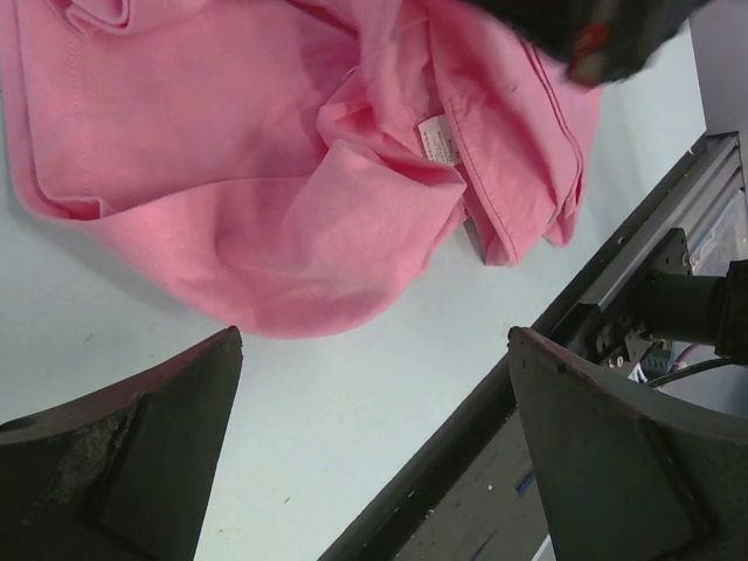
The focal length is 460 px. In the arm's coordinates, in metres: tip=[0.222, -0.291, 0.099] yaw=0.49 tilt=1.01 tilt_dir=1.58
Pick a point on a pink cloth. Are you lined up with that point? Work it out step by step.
Pink cloth: at (229, 140)
Where the gripper would land if lowered vertically: (287, 321)
Gap right in the image ≈ -0.016 m
Gap up in the image ≈ 0.082 m
Image right, in the arm's axes = (cos(yaw), sin(yaw)) = (cos(0.49), sin(0.49)) = (0.882, 0.471)
Image up, in the arm's axes = (-sin(yaw), cos(yaw)) = (-0.471, 0.882)
Move = gap right × image right + gap up × image up = -0.016 × (0.882, 0.471) + 0.082 × (-0.471, 0.882) = (-0.053, 0.065) m
Goal = tip + move = (0.222, -0.291) + (-0.053, 0.065) = (0.169, -0.226) m
Distance to move = √((-0.053)² + 0.065²) = 0.084 m
Lined up (within 0.02 m)? 0.084 ≥ 0.02, so no
